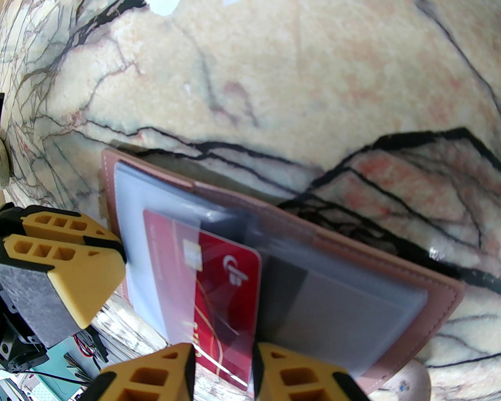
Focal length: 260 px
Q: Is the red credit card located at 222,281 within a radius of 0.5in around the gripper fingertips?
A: no
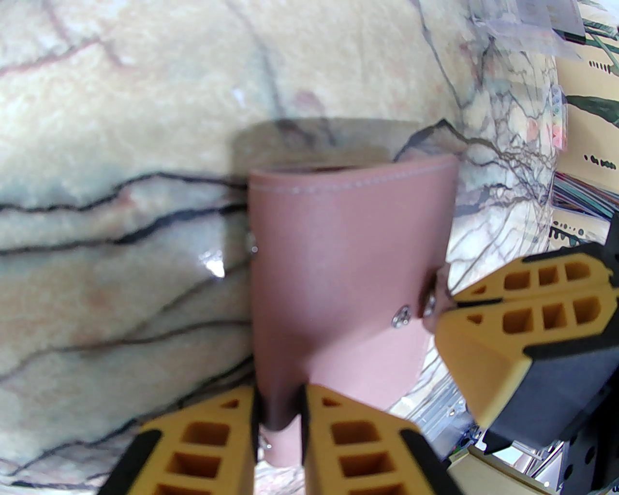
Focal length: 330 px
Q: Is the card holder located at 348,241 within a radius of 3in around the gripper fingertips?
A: yes
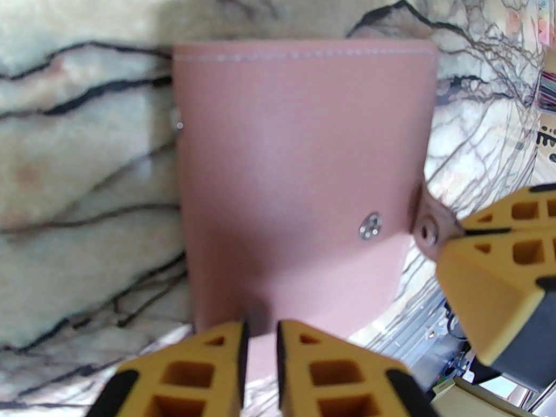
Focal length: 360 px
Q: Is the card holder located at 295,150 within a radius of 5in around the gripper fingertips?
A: yes
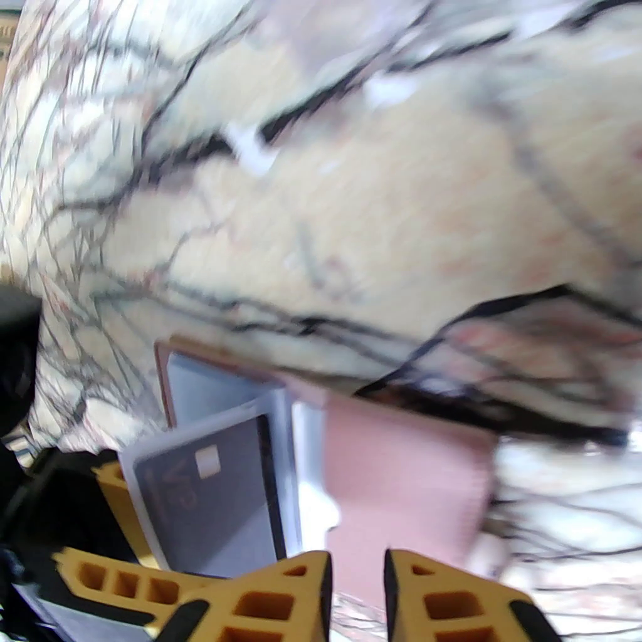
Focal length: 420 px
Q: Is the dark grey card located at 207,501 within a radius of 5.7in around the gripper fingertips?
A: yes
